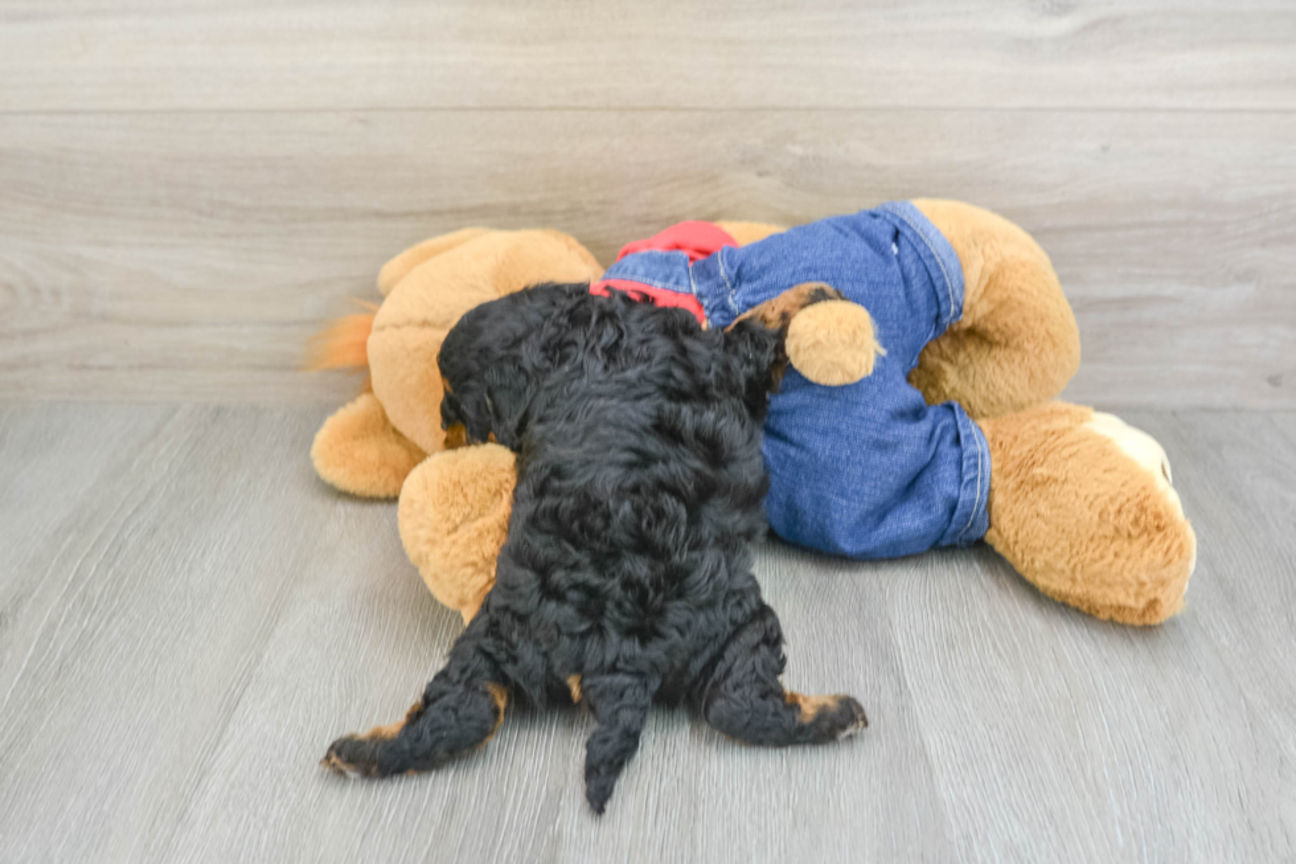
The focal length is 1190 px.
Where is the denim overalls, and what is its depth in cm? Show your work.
Location: (873, 420)
Endpoints: (786, 232), (923, 549)
Span in the image = sqrt((923 - 786)**2 + (549 - 232)**2) = 345 px
Real span ~ 18.0 cm
Distance = focal length * real span / span in the image = 1190 * 18.0 / 345 = 62.1 cm
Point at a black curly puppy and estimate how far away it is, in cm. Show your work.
Location: (612, 535)
Endpoints: (597, 809), (624, 297)
Span in the image = sqrt((624 - 597)**2 + (809 - 297)**2) = 513 px
Real span ~ 22.8 cm
Distance = focal length * real span / span in the image = 1190 * 22.8 / 513 = 52.9 cm
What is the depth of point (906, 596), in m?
0.630
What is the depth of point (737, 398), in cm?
56.3
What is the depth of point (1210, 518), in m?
0.695
